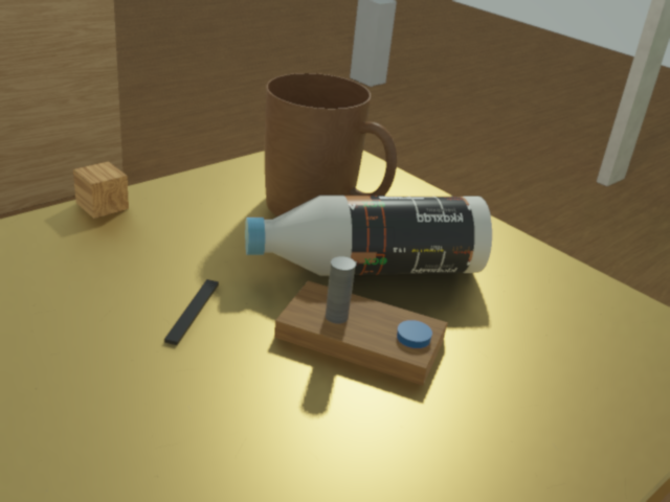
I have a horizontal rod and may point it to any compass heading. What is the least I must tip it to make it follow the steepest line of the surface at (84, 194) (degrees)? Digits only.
90
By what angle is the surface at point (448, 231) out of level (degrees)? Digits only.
55
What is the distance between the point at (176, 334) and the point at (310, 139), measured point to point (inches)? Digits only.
8.3
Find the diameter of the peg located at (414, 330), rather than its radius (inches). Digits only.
1.0
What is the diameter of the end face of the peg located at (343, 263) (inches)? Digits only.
0.7
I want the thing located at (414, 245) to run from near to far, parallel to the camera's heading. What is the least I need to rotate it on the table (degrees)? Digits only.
77
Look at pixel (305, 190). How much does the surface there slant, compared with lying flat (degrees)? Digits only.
86
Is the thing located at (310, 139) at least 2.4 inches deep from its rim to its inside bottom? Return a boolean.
True
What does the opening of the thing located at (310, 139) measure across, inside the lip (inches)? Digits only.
3.5
